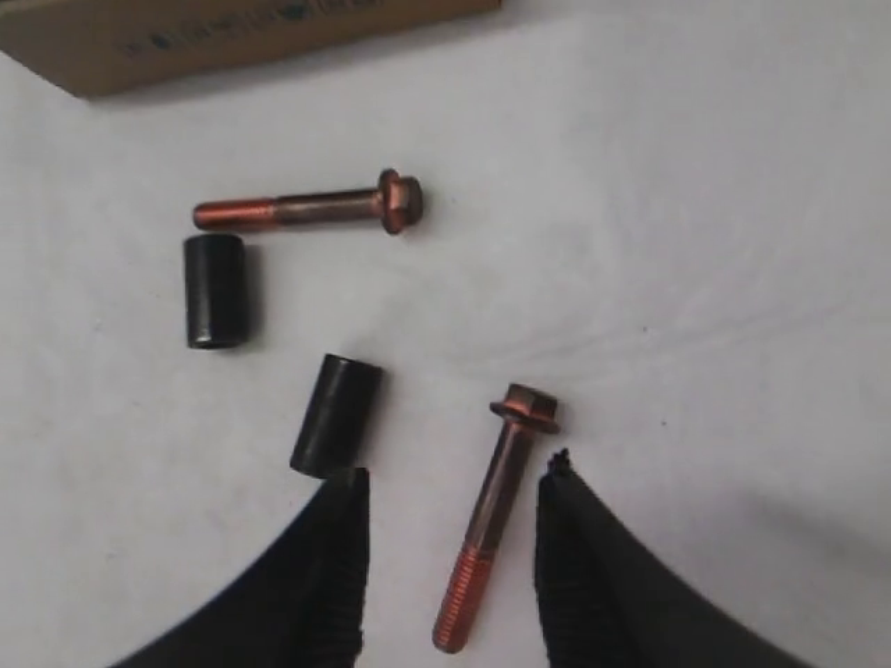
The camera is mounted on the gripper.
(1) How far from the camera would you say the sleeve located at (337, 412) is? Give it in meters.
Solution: 0.19 meters.
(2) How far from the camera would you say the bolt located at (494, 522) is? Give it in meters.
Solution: 0.18 meters.
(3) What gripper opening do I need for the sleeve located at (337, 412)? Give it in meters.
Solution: 0.02 meters.
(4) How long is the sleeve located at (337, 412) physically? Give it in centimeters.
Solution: 3 centimeters.
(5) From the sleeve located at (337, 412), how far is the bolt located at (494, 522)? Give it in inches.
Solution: 2 inches.
